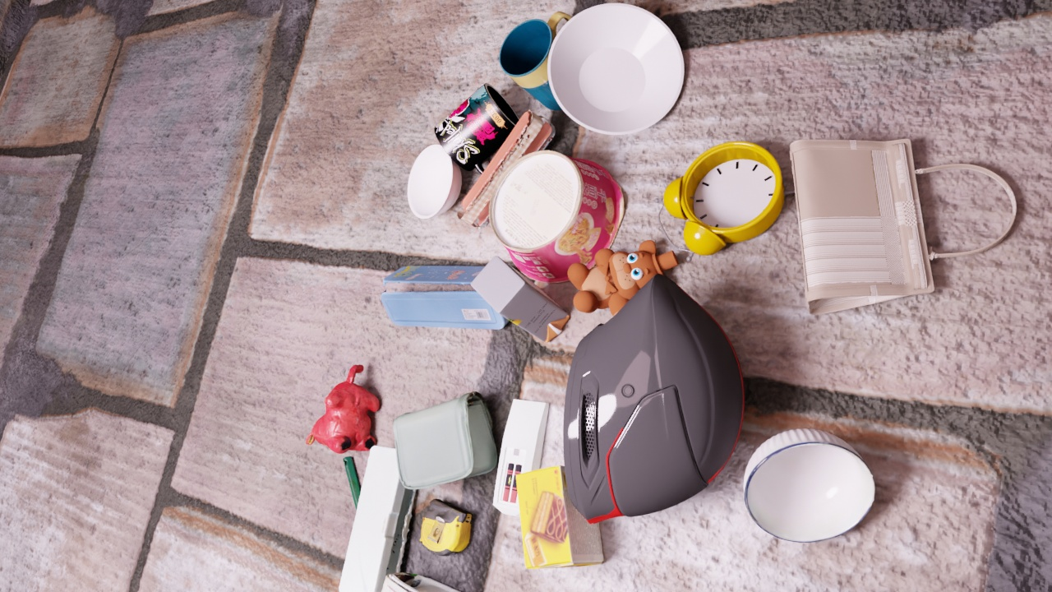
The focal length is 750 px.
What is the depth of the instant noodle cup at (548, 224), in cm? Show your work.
Edges: (488, 215), (623, 215)
Actual size: about 17.6 cm
Apparent size = 623 - 488 = 135 px
Depth = focal length * actual size / apparent size = 750 * 17.6 / 135 = 97.8 cm
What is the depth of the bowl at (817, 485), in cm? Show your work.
Edges: (744, 485), (875, 485)
Actual size: about 12.7 cm
Apparent size = 875 - 744 = 131 px
Depth = focal length * actual size / apparent size = 750 * 12.7 / 131 = 72.7 cm
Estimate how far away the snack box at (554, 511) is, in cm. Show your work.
Edges: (553, 466), (564, 566)
Actual size: about 11.5 cm
Apparent size = sqrt((564 - 553)^2 + (566 - 466)^2) = 101 px
Depth = focal length * actual size / apparent size = 750 * 11.5 / 101 = 85.4 cm
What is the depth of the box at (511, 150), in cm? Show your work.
Edges: (543, 118), (468, 223)
Actual size: about 18.0 cm
Apparent size = sqrt((543 - 468)^2 + (223 - 118)^2) = 129 px
Depth = focal length * actual size / apparent size = 750 * 18.0 / 129 = 104.7 cm
